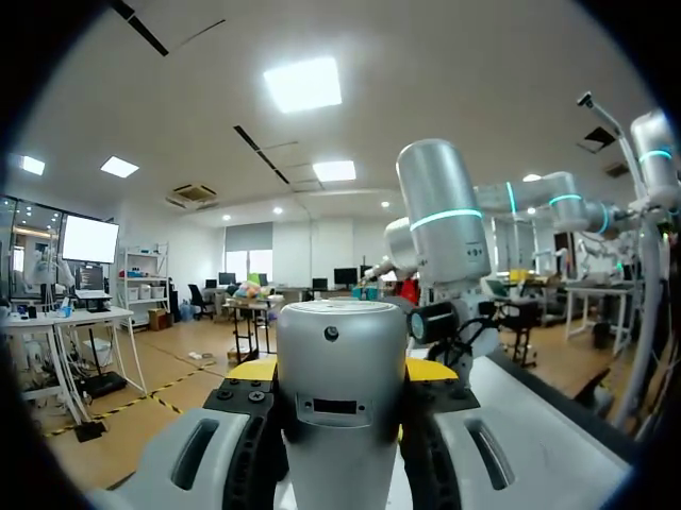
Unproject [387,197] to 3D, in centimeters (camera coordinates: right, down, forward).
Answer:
(82.1, -128.3, 422.3)

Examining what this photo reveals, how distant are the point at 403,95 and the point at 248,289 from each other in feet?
8.055

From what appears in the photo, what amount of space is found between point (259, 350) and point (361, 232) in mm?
3277

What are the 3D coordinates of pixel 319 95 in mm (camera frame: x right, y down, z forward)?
(-231, -1493, 1588)

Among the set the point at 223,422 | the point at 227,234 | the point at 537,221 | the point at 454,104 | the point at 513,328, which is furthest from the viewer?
the point at 227,234

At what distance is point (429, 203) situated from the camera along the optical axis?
243 millimetres

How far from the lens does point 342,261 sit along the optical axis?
493.4 cm

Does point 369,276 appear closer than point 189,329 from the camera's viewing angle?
Yes

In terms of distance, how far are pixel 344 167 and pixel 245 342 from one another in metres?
2.916

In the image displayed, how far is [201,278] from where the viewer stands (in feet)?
15.611

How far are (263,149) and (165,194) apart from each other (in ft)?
8.086

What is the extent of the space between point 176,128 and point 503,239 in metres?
5.909

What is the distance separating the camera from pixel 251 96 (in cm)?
150.7

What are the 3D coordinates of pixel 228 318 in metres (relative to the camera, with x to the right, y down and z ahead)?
(-2.656, 1.258, 4.499)

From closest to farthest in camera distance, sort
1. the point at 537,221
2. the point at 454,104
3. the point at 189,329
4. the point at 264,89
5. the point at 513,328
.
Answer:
the point at 264,89 → the point at 454,104 → the point at 513,328 → the point at 189,329 → the point at 537,221

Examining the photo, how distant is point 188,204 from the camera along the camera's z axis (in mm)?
3854

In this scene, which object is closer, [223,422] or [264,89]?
[223,422]

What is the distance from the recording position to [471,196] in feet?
0.788

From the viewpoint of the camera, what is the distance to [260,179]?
3.312 meters

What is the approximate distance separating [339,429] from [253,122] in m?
2.597

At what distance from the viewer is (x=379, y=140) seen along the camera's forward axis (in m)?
2.467

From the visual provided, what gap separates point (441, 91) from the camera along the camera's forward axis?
1502 mm

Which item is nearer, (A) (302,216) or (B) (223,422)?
(B) (223,422)
